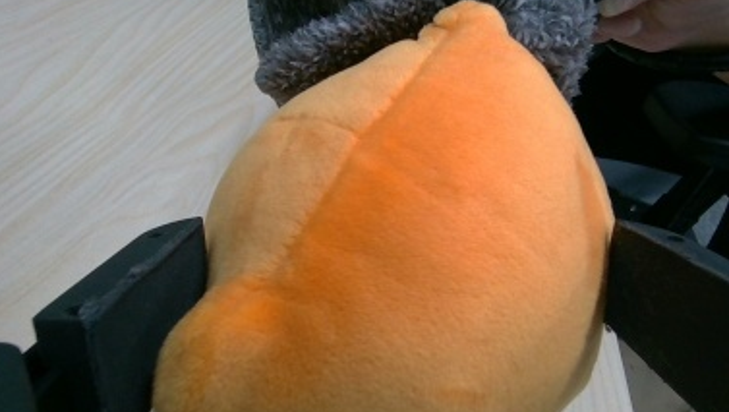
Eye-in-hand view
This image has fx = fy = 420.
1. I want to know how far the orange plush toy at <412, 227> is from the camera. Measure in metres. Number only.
0.068
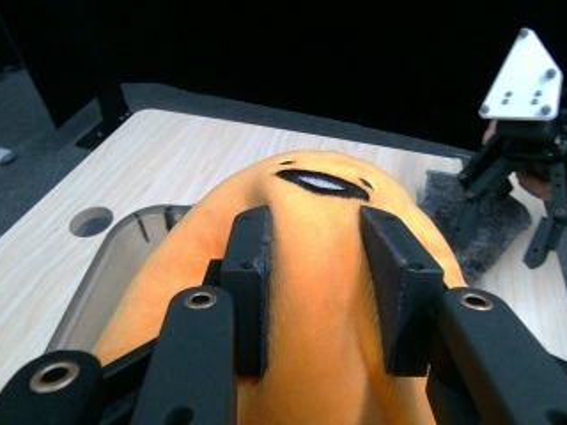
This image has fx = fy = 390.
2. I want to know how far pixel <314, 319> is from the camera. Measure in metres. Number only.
0.086
